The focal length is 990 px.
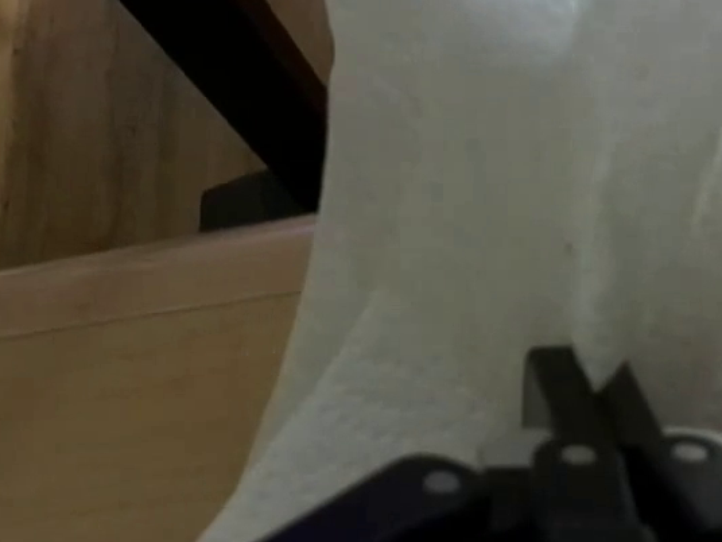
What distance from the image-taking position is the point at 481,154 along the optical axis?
0.178m

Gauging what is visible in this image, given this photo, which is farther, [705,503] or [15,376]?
[15,376]

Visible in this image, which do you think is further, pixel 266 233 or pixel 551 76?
pixel 266 233

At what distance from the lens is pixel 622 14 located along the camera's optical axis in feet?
0.558

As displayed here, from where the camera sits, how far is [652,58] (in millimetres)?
169

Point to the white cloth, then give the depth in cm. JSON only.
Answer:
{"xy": [481, 190], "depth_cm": 17.9}

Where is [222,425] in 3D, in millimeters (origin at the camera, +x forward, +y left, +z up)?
(204, 28, -32)

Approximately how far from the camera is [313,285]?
0.188 m

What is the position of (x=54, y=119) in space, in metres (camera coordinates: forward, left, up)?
(1.417, 0.427, 0.210)

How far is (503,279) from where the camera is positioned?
7.02 inches

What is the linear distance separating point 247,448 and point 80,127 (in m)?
1.270

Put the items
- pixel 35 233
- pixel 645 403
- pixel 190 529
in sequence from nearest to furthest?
1. pixel 645 403
2. pixel 190 529
3. pixel 35 233

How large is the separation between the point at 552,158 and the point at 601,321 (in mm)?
30

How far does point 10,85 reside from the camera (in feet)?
4.862

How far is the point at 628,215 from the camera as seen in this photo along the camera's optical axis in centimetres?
16.9

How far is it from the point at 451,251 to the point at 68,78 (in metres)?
1.360

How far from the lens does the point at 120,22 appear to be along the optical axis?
4.777ft

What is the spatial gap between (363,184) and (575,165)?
3.9cm
